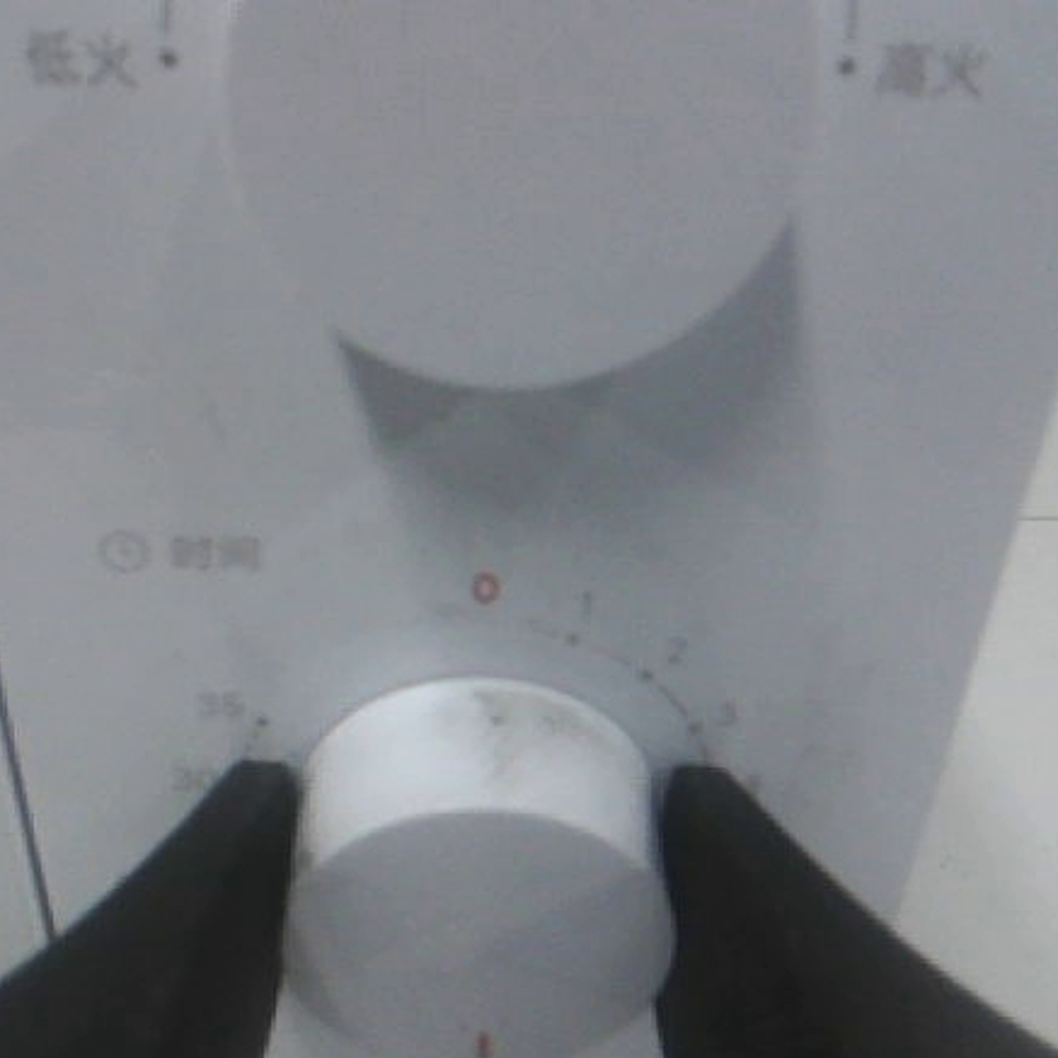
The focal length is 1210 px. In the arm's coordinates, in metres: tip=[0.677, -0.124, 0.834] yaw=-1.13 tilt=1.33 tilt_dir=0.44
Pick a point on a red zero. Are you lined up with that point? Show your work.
Red zero: at (483, 591)
Going straight down, the gripper lands at: (477, 851)
Gap right in the picture ≈ 0.000 m
Gap up in the picture ≈ 0.005 m
Picture right, in the arm's axes = (cos(yaw), sin(yaw)) = (cos(-1.13), sin(-1.13)) = (0.427, -0.904)
Picture up, in the arm's axes = (-sin(yaw), cos(yaw)) = (0.904, 0.427)
Move = gap right × picture right + gap up × picture up = 0.000 × (0.427, -0.904) + 0.005 × (0.904, 0.427) = (0.005, 0.002) m
Goal = tip + move = (0.677, -0.124) + (0.005, 0.002) = (0.682, -0.122) m
Length of the move = √(0.005² + 0.002²) = 0.005 m
Lined up (within 0.02 m)? 0.005 < 0.02, so yes
